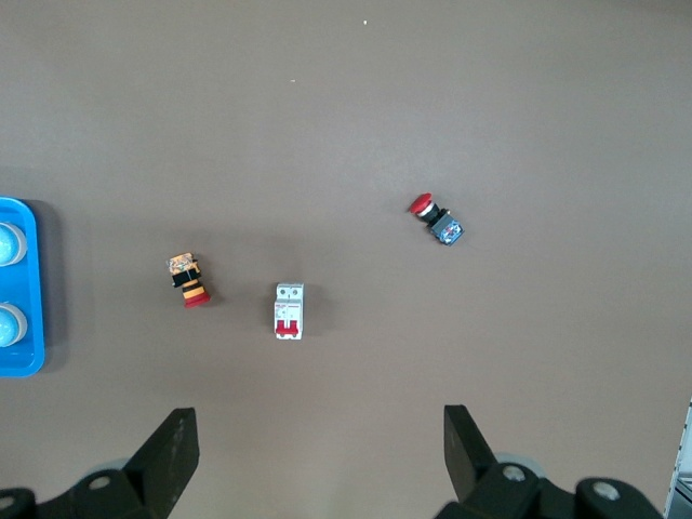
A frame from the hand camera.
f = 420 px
camera to point (66, 398) longer than camera to point (56, 34)? Format: JSON
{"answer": true}
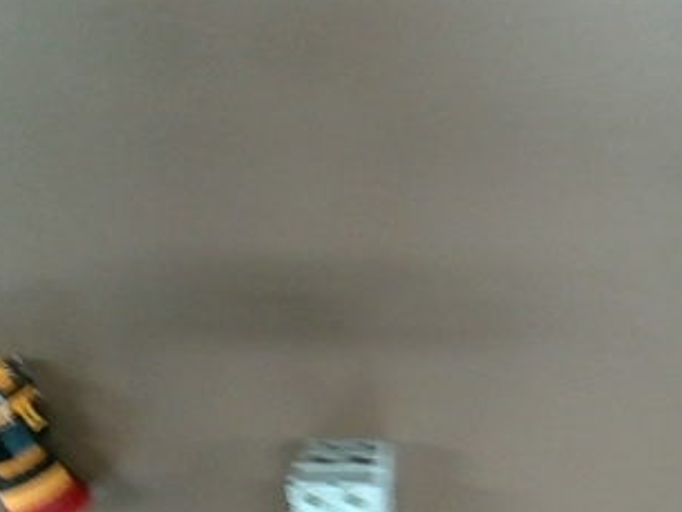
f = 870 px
camera to point (21, 441) longer than camera to point (618, 39)? Format: JSON
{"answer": true}
